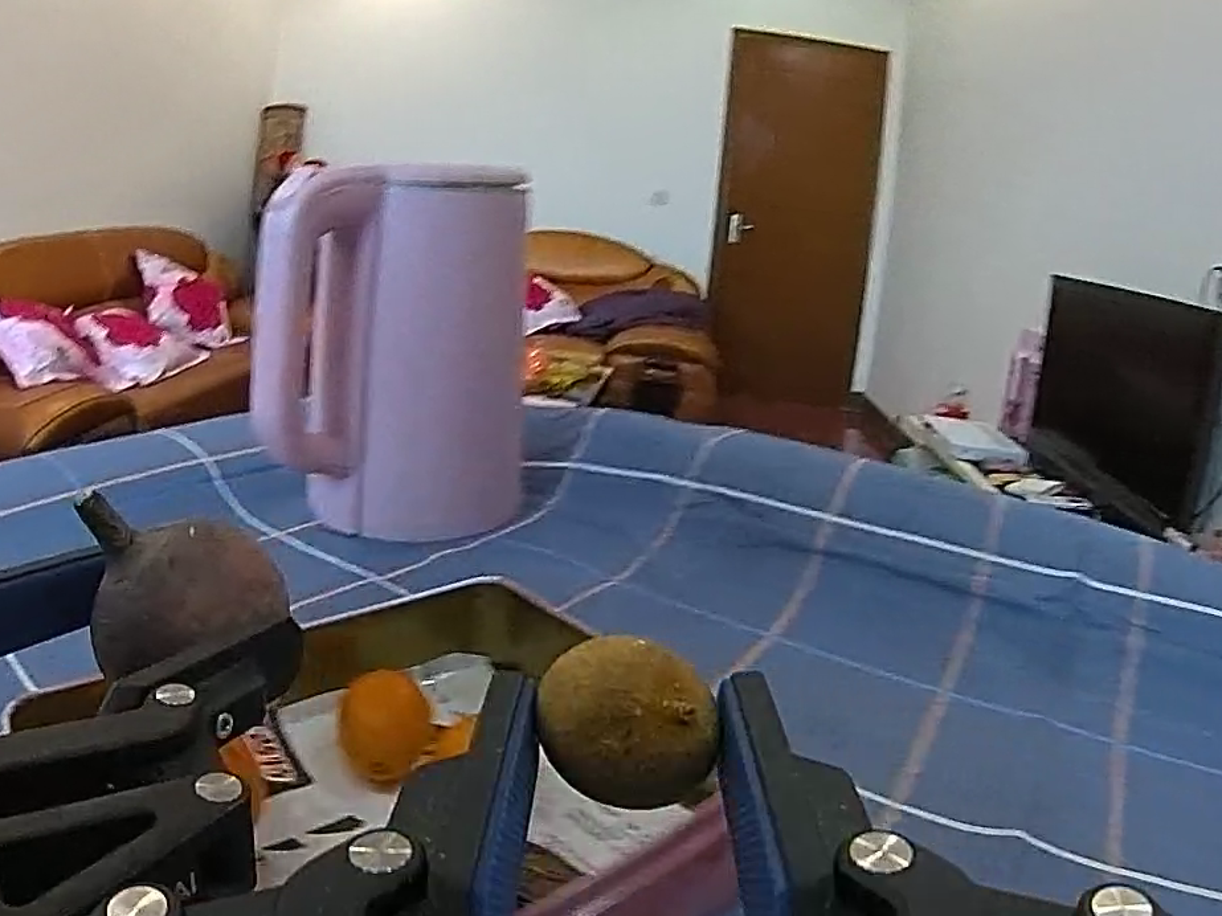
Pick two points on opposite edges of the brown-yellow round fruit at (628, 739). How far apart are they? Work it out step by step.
Actual size ≈ 2.5 cm
Edge pixels: (628, 636), (628, 810)
Apparent size = 810 - 636 = 174 px
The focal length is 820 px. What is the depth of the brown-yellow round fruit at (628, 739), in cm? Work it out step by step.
Distance = focal length × actual size / apparent size = 820 × 2.5 / 174 = 11.8 cm
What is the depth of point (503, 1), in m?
3.862
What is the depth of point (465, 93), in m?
4.006
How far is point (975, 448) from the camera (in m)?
2.014
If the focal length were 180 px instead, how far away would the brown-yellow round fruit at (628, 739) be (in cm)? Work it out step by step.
Distance = focal length × actual size / apparent size = 180 × 2.5 / 174 = 2.6 cm
